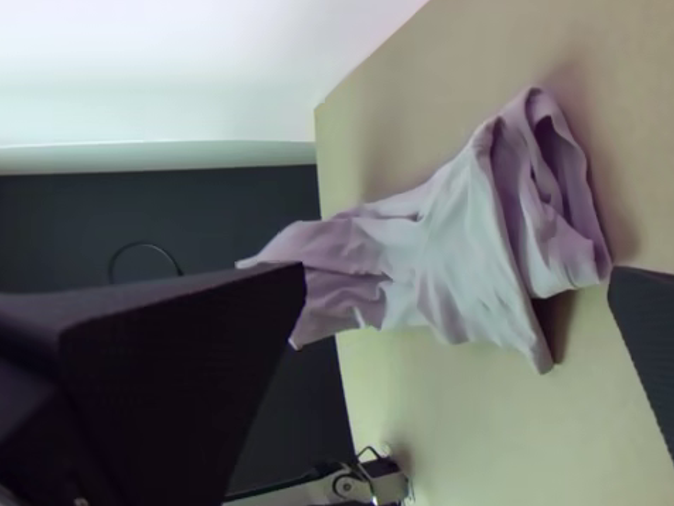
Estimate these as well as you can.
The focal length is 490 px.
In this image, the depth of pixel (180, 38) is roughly 60.4 centimeters.
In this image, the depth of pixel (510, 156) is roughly 32.1 centimeters.
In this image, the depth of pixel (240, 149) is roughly 147.4 centimeters.
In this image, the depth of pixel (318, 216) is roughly 200.7 centimeters.
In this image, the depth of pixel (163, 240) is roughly 186.0 centimeters.
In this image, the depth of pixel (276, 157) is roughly 171.9 centimeters.
